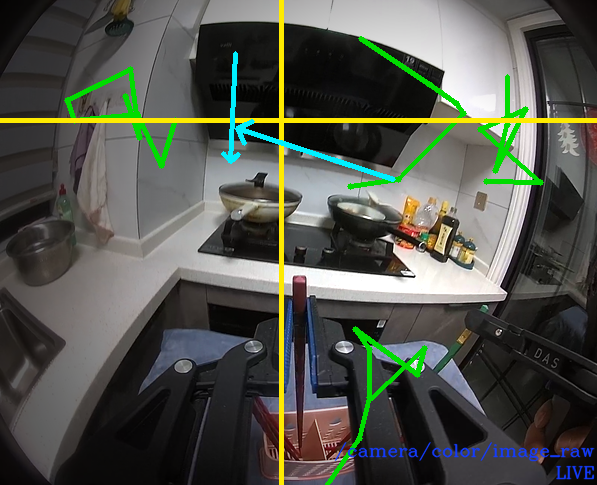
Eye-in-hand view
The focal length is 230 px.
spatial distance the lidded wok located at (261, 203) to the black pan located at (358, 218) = 0.343 m
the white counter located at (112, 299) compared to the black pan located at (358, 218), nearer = the white counter
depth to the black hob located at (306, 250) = 0.762 m
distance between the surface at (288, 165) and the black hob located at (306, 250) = 0.510 m
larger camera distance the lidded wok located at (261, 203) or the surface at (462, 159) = the surface at (462, 159)
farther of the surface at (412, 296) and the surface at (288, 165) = the surface at (288, 165)
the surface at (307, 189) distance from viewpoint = 1.117 m
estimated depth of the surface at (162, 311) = 0.510 m
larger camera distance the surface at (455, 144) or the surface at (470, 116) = the surface at (455, 144)
